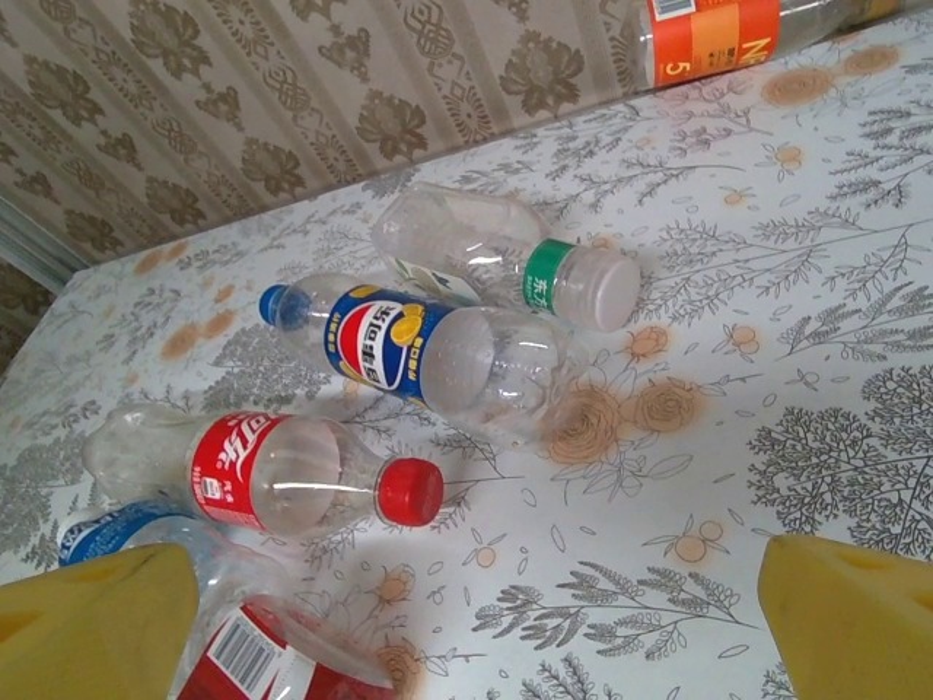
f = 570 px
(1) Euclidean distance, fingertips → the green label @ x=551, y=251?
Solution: Looks like 21.8 cm.
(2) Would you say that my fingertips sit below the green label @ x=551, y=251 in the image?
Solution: Yes.
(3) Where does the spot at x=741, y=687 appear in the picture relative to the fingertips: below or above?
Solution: In the picture, the spot at x=741, y=687 is below the fingertips.
